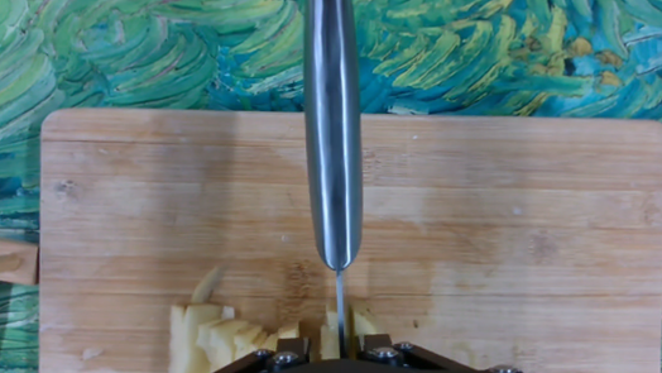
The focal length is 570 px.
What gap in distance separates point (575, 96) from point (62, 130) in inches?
11.22

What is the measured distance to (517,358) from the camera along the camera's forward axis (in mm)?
313

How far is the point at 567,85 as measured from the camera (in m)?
0.329

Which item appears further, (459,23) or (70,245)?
(459,23)

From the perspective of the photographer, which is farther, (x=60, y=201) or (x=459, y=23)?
(x=459, y=23)

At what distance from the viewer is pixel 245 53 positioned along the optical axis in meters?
0.320

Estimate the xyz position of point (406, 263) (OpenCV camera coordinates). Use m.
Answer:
(0.041, 0.042, 0.311)

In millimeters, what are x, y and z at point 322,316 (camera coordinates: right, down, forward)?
(-4, 71, 308)

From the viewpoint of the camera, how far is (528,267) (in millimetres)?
313

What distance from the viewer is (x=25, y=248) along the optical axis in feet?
1.002

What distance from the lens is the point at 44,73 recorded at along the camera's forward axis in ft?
1.041

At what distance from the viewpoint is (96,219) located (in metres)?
0.305

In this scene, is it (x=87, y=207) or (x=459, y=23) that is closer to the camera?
(x=87, y=207)

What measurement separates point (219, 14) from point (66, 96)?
0.095 metres

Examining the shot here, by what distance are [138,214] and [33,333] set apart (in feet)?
0.304

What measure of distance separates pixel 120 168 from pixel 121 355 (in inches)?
3.92

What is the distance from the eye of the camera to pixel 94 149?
12.03 inches

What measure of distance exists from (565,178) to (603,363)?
105mm

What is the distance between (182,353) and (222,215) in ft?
0.243

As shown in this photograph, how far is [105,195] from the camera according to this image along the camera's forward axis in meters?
0.306

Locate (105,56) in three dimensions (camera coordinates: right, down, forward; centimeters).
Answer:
(-12.4, -7.1, 31.8)
